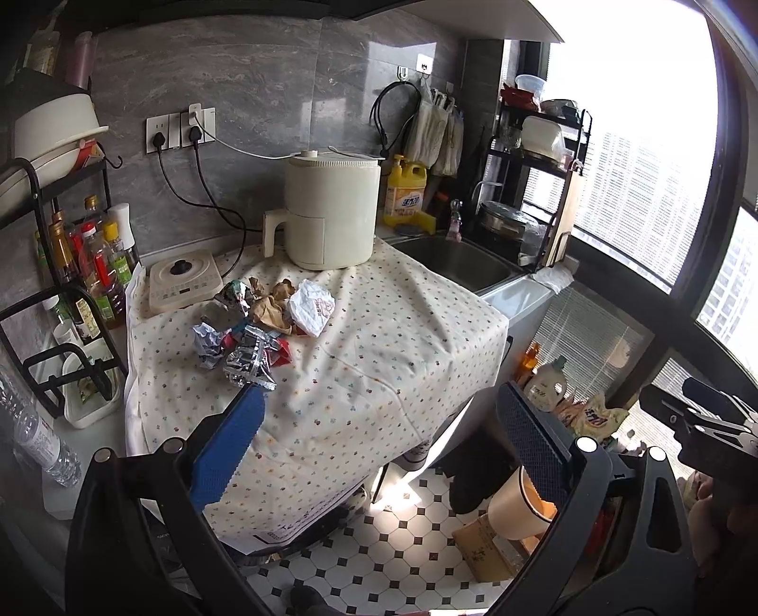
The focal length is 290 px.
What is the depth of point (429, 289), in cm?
62.6
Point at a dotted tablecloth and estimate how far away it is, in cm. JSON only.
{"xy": [379, 341], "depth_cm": 49.2}
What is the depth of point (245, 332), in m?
0.400
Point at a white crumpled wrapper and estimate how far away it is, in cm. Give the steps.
Pixel: (311, 307)
Edges: (292, 295), (328, 319)
Size in pixels = √((328 - 292)² + (319 - 295)²) = 43 px
True size ≈ 7.5 cm
Depth = focal length × true size / size in pixels = 290 × 7.5 / 43 = 50.6 cm
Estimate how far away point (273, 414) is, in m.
0.347
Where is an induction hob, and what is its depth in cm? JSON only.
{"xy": [183, 282], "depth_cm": 52.3}
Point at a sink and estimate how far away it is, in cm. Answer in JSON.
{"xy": [455, 261], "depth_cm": 97.2}
